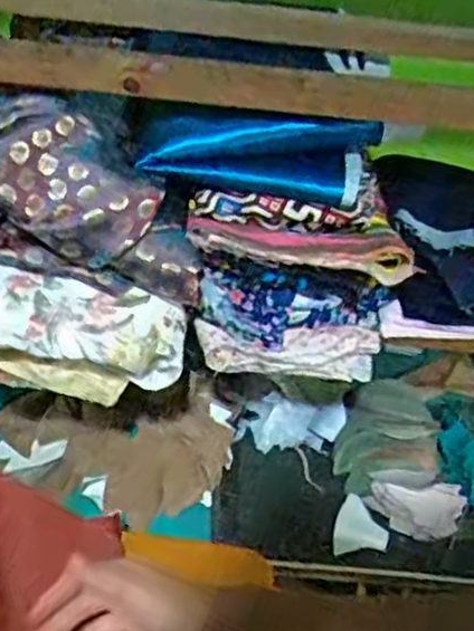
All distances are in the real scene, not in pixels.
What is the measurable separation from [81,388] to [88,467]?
0.221 metres

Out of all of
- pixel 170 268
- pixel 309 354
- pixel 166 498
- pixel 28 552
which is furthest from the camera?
pixel 166 498

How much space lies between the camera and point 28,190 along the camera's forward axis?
21.38 inches

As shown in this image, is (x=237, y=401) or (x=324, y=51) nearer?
(x=324, y=51)

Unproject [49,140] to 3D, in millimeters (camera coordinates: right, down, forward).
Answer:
(-149, -140, 553)

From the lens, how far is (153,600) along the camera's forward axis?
1.500ft

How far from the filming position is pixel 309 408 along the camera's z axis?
0.906 m

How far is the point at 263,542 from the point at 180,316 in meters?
0.320

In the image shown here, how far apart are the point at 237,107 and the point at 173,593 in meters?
0.367

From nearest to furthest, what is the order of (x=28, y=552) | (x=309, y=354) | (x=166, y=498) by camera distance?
(x=28, y=552)
(x=309, y=354)
(x=166, y=498)

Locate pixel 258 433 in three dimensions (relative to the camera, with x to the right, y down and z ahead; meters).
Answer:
(0.027, 0.148, 0.882)

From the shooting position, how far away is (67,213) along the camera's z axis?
0.552 m

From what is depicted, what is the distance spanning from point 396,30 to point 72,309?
1.463 ft

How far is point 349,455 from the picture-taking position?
2.856ft

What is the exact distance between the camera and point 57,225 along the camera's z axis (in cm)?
55.3

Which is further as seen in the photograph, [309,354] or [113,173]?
[309,354]

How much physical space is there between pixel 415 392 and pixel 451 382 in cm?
9.5

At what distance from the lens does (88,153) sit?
1.846 ft

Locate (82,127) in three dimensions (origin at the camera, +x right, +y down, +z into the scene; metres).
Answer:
(-0.125, -0.152, 0.564)

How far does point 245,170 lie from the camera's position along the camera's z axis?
60.8cm

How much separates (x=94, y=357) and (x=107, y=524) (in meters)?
0.199

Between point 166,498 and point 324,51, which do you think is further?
point 166,498

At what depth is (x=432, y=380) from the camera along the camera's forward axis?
104.2cm
